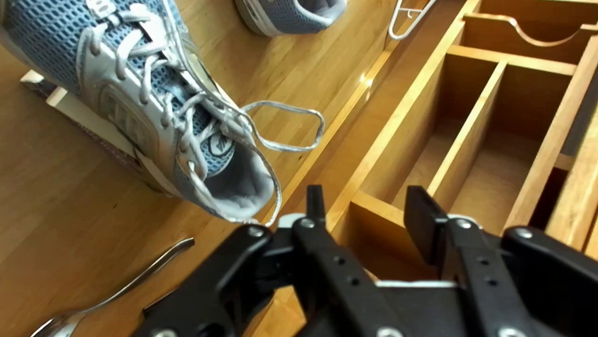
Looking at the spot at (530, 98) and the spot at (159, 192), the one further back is the spot at (530, 98).
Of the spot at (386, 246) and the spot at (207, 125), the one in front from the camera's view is the spot at (207, 125).
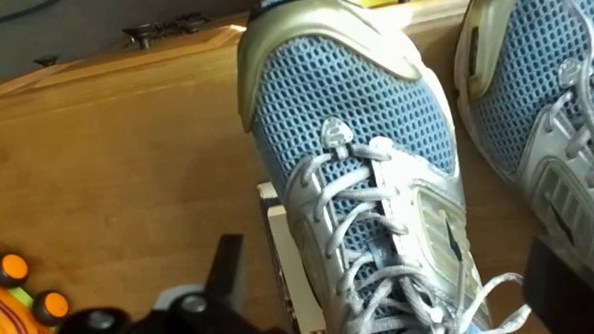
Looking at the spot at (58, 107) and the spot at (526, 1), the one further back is the spot at (58, 107).
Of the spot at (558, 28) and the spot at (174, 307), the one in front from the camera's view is the spot at (174, 307).
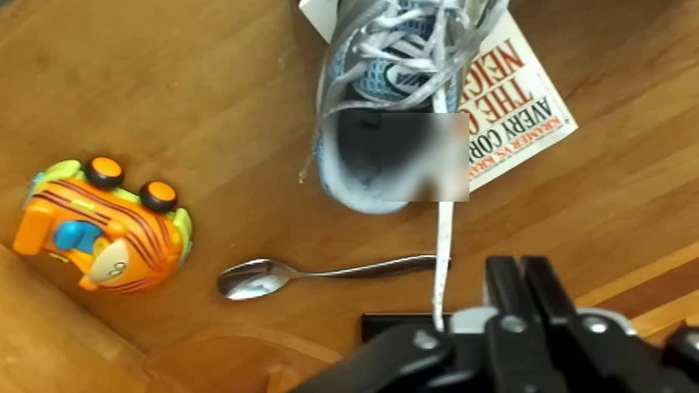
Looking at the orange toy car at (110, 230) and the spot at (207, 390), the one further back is the spot at (207, 390).
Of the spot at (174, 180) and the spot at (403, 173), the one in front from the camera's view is the spot at (403, 173).
